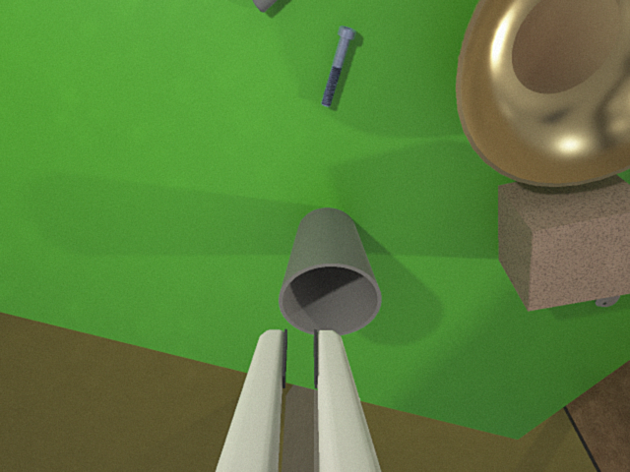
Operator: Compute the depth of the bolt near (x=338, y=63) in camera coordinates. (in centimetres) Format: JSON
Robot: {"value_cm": 29.3}
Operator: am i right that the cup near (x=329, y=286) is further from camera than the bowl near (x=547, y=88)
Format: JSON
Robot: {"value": true}
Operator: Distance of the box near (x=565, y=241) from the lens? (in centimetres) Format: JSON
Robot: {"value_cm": 31.0}
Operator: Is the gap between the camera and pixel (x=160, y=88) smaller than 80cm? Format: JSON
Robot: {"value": true}
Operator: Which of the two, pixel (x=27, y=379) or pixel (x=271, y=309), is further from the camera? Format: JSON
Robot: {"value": "pixel (x=27, y=379)"}
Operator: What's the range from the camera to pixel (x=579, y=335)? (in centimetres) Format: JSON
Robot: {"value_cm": 48.2}
